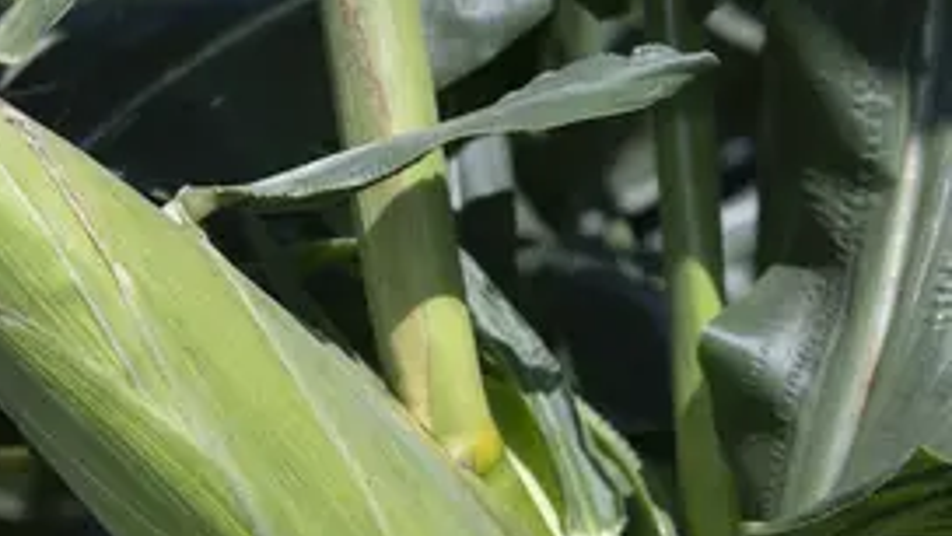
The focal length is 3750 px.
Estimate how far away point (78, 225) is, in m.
0.75
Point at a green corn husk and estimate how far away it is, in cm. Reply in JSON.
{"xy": [288, 516], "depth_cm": 77.0}
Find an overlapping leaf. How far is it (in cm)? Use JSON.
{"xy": [498, 117], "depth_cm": 81.2}
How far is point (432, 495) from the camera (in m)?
0.79
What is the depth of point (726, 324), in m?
0.90
